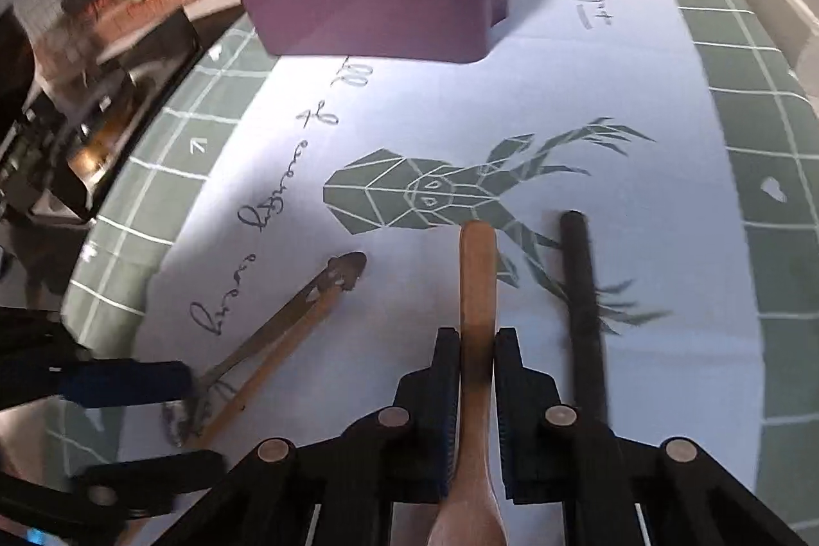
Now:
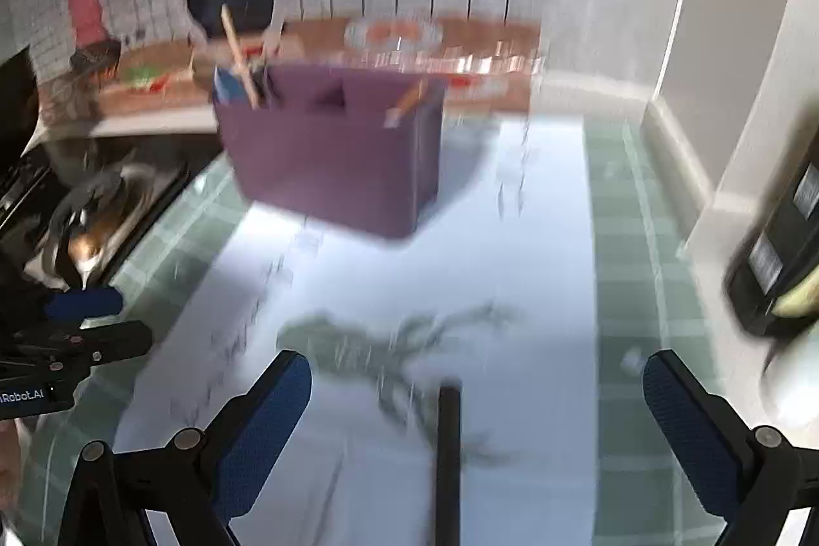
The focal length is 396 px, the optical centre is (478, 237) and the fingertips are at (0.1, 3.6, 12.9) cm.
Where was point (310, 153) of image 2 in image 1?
out of view
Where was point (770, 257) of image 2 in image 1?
out of view
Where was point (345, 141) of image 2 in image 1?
out of view
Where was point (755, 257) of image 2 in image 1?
out of view
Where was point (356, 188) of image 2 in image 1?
[412, 4]
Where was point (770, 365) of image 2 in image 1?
out of view
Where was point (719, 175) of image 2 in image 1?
out of view
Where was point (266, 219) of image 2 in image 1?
[298, 65]
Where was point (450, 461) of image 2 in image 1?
[586, 324]
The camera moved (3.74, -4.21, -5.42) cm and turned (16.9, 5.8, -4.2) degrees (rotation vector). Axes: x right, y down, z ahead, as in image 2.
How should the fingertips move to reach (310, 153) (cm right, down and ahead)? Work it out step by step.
In image 1: out of view, so can't triangulate
Estimated depth ≈ 25.8 cm
Right of the camera ≈ -11.8 cm
Down from the camera ≈ -5.9 cm
Offset = (right, down, depth) - fingertips = (-11.8, -5.9, 25.8) - (0.1, 3.6, 12.9) = (-11.9, -9.5, 12.9) cm
If I closed now, would that point be between the fingertips? no
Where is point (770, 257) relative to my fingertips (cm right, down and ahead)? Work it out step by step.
In image 1: out of view, so can't triangulate
Estimated depth ≈ 22.1 cm
Right of the camera ≈ 20.4 cm
Down from the camera ≈ 1.4 cm
Offset = (right, down, depth) - fingertips = (20.4, 1.4, 22.1) - (0.1, 3.6, 12.9) = (20.3, -2.2, 9.2) cm
If I closed now, would that point be between the fingertips? no
